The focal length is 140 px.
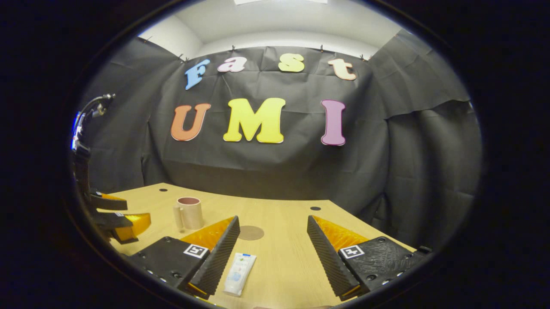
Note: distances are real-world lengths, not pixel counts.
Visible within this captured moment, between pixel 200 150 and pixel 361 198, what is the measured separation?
107.6 centimetres

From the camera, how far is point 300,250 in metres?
0.292

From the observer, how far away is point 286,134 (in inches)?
30.38

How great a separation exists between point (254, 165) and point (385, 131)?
2.789 feet

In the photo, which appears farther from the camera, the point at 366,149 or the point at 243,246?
the point at 366,149

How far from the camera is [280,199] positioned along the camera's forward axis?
0.772 m

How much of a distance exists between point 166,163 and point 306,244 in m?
1.058

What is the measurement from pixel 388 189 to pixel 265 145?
84.2 centimetres

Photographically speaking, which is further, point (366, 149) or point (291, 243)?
point (366, 149)

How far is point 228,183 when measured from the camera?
0.769m

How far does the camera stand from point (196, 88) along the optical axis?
880 mm

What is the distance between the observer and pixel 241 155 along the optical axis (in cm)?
77.4

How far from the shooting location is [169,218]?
338 millimetres

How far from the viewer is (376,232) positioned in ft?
1.059

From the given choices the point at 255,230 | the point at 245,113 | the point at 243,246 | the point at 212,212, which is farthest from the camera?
the point at 245,113

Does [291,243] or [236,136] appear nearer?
[291,243]

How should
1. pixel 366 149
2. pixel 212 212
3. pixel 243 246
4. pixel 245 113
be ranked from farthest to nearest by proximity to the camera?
pixel 245 113 → pixel 366 149 → pixel 212 212 → pixel 243 246

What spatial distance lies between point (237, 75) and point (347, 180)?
3.739ft

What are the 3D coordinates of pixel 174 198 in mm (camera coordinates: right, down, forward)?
(-526, 235, 538)

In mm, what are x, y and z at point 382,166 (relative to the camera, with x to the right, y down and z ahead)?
(657, 59, 668)

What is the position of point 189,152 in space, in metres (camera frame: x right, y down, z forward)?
(-0.582, -0.044, 0.794)

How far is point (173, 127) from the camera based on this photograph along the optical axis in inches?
32.85

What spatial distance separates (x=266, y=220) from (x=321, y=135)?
56.2 cm
